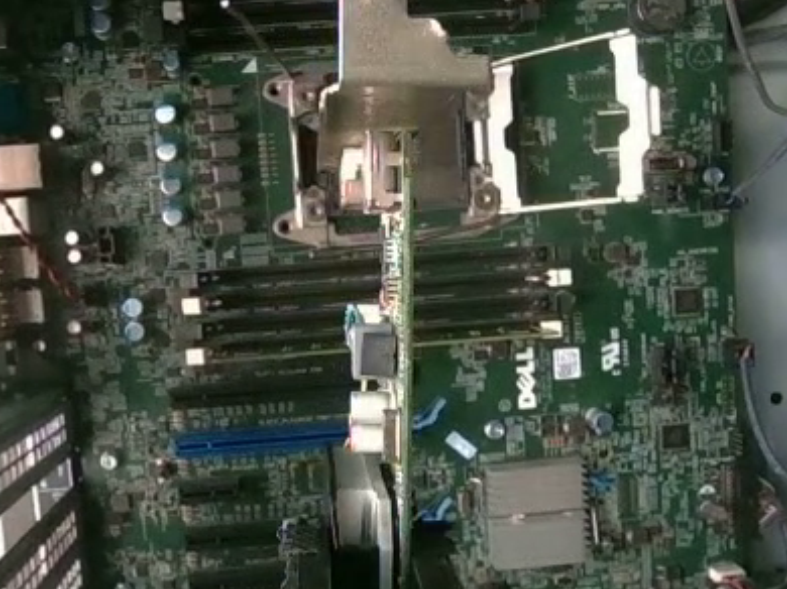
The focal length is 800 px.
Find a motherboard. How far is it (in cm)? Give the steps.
Position in the image: (564, 430)
Opposite edges: (69, 289), (730, 264)
Size in pixels = √((730 − 69)² + (289 − 264)²) = 661 px
Actual size ≈ 27.7 cm
Distance from the camera = focal length × actual size / size in pixels = 800 × 27.7 / 661 = 33.5 cm
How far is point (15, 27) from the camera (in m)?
0.322
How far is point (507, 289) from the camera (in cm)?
33.2
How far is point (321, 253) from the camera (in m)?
0.332
